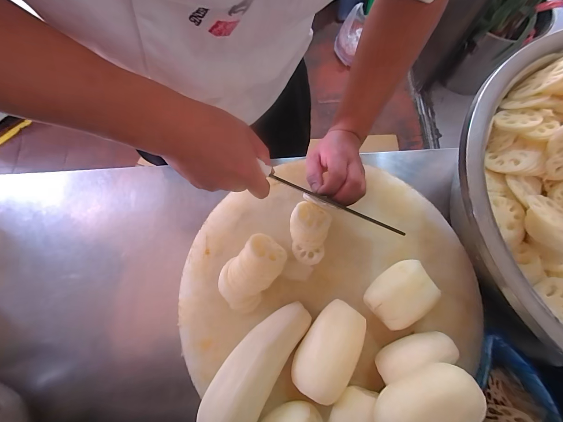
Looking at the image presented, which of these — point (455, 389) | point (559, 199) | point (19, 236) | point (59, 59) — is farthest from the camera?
point (19, 236)

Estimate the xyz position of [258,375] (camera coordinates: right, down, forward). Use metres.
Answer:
(-0.029, 0.213, 0.326)

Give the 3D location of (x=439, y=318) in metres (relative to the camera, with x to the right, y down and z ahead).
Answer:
(0.238, 0.162, 0.379)

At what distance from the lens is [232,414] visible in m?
0.31

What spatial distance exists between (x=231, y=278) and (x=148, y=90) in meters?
0.26

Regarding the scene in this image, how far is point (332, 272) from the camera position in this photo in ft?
1.34

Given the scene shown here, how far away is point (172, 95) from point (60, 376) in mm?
521

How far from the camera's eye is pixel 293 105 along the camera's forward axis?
59.4 centimetres

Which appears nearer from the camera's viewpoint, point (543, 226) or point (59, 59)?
point (59, 59)

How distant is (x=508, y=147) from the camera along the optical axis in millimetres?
379

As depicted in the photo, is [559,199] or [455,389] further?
[559,199]

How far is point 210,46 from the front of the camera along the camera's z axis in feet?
0.85

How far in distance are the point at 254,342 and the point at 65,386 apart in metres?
0.37

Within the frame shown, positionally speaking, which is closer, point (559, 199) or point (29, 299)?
point (559, 199)

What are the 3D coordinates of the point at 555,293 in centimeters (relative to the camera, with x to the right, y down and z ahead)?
(39.5, 11.8, 36.2)

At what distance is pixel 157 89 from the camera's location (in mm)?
228

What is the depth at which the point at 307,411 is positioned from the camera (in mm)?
323

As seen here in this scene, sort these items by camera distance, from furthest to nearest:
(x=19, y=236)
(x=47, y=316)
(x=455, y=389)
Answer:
(x=19, y=236), (x=47, y=316), (x=455, y=389)

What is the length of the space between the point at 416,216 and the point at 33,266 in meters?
0.72

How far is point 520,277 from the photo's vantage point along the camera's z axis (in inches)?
11.41

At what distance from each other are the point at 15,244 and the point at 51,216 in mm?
85

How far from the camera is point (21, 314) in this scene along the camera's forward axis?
46.1 centimetres

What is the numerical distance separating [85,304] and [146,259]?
0.13 m
